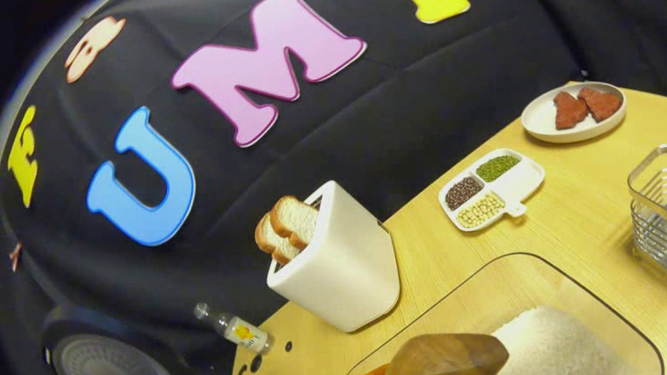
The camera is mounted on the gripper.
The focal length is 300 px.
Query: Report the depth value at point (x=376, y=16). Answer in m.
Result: 0.570
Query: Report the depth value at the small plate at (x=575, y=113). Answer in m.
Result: 0.360
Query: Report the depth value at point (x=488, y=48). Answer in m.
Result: 0.593
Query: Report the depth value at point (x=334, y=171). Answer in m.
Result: 0.650
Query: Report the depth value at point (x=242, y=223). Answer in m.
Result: 0.665
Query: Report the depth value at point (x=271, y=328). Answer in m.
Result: 0.627
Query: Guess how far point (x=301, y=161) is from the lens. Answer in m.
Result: 0.641
